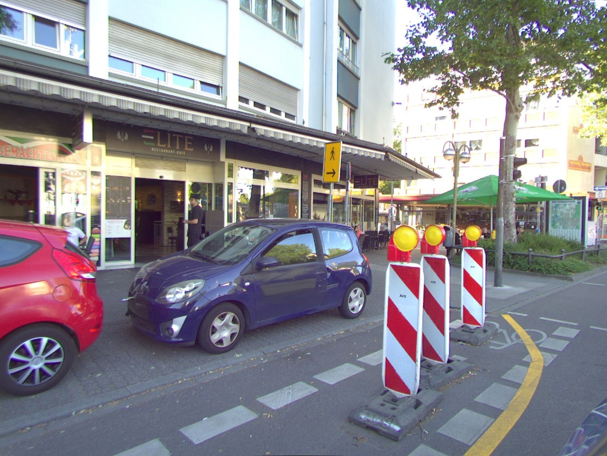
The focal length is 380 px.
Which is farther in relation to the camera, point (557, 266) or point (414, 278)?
point (557, 266)

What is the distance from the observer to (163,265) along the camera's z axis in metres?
4.59

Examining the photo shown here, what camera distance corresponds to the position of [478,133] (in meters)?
31.8

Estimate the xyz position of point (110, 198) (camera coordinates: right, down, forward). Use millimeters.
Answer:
(-4886, -706, 9468)

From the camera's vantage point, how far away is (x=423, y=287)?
8.27 meters

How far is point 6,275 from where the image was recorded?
10.0ft

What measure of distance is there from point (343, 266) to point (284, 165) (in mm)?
7818

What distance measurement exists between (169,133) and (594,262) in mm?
13612

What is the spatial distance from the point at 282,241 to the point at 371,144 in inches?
243

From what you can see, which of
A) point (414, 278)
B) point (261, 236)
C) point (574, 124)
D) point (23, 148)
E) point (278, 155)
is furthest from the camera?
point (574, 124)

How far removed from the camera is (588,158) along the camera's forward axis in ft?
99.3

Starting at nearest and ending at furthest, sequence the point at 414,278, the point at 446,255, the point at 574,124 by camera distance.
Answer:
the point at 446,255, the point at 414,278, the point at 574,124

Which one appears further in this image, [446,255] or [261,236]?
[261,236]

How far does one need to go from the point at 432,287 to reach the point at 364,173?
31.8ft

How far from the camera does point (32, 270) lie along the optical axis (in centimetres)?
318

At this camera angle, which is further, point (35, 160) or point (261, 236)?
point (35, 160)

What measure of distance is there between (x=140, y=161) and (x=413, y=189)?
93.9 feet

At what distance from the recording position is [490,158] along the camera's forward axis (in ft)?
103

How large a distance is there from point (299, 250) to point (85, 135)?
484 cm

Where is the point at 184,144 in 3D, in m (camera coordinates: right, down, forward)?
(-3.16, -2.12, 9.92)

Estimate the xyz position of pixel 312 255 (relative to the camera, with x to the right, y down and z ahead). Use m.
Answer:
(0.13, 0.39, 5.47)

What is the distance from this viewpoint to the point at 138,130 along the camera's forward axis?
9.16 metres

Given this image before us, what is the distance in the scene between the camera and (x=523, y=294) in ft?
25.5
